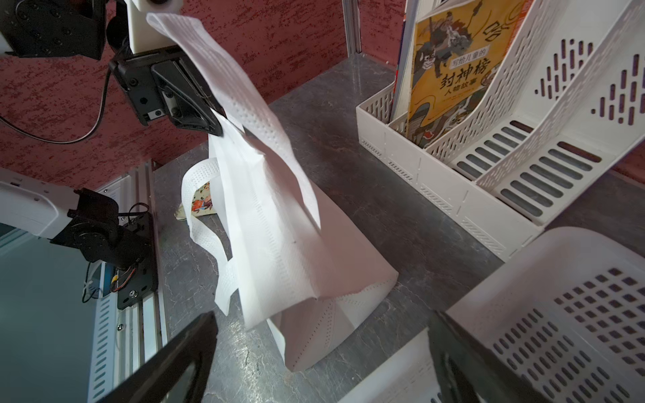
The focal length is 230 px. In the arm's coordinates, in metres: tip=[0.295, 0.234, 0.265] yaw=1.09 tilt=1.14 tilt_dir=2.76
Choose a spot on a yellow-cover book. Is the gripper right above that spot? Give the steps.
Yellow-cover book: at (464, 35)
Going straight down, the gripper lands at: (361, 368)
Gap right in the image ≈ 0.178 m
Gap up in the image ≈ 0.310 m
Image right, in the arm's axes = (cos(yaw), sin(yaw)) = (cos(1.09), sin(1.09)) = (0.462, 0.887)
Image up, in the arm's axes = (-sin(yaw), cos(yaw)) = (-0.887, 0.462)
Move = gap right × image right + gap up × image up = 0.178 × (0.462, 0.887) + 0.310 × (-0.887, 0.462) = (-0.193, 0.301) m
Target = tip + move = (0.295, 0.234) + (-0.193, 0.301) = (0.102, 0.535) m
Distance to move = √((-0.193)² + 0.301²) = 0.358 m
Lined up (within 0.02 m)? 0.358 ≥ 0.02, so no
